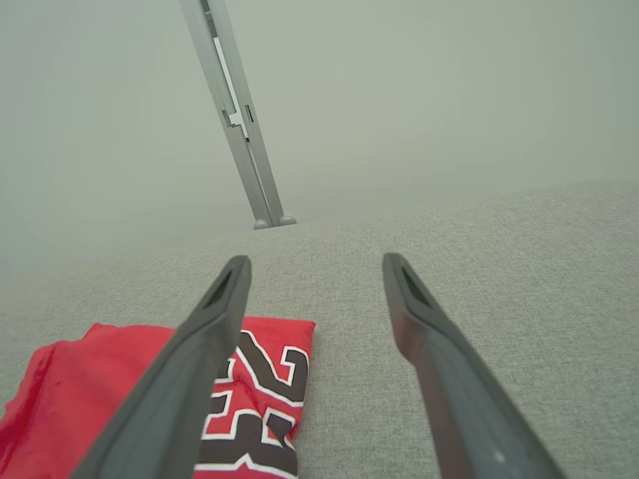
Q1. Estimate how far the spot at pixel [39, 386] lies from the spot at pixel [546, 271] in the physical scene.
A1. Approx. 40 cm

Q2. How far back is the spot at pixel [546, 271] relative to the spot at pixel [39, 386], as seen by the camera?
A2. Approx. 6 cm

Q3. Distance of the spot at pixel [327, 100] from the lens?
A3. Approx. 66 cm

